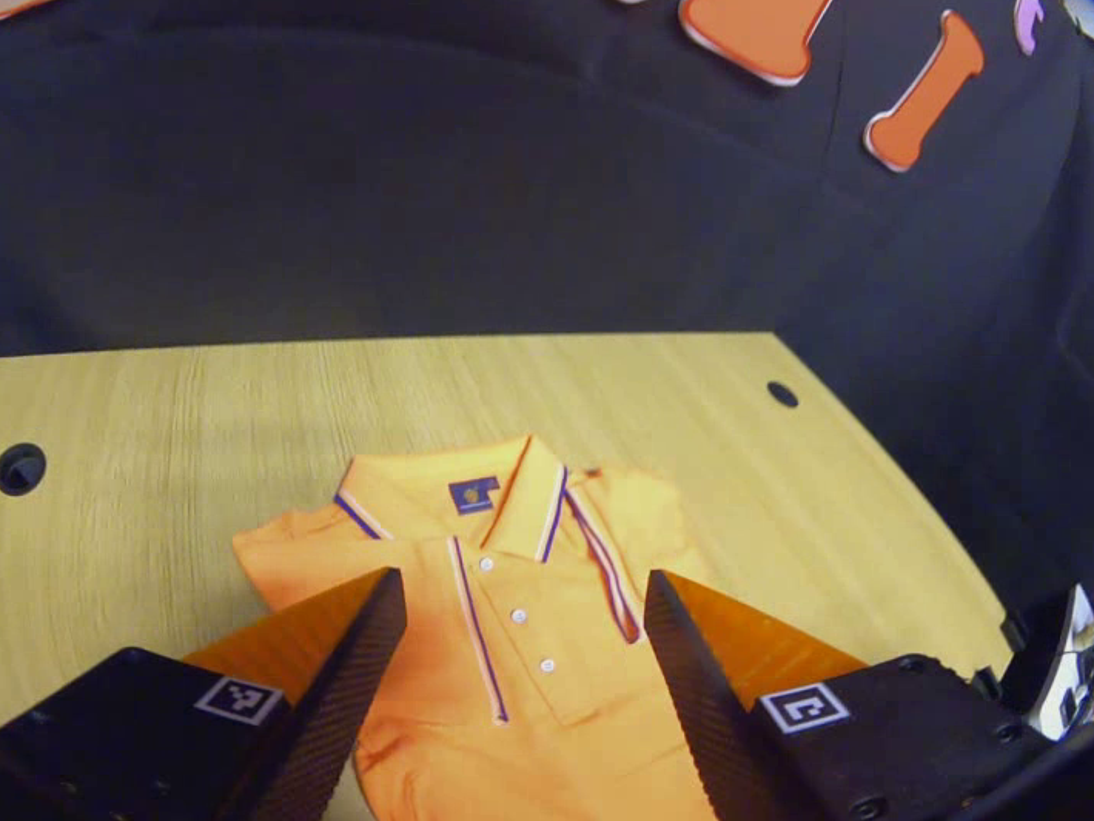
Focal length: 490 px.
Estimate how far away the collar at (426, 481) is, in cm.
34.9
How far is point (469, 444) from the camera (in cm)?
38.5
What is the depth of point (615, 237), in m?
0.445
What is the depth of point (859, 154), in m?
0.410
